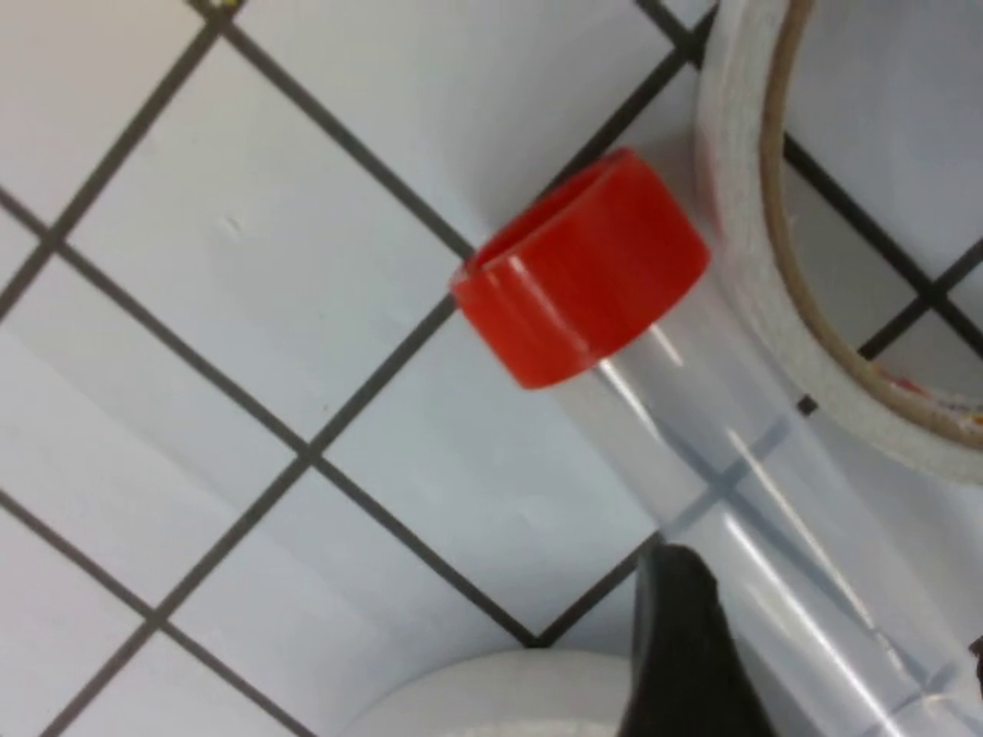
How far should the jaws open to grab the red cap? Roughly 1.1 inches.
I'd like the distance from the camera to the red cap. Roughly 4.2 inches.
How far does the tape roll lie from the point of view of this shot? Roughly 4.5 inches.
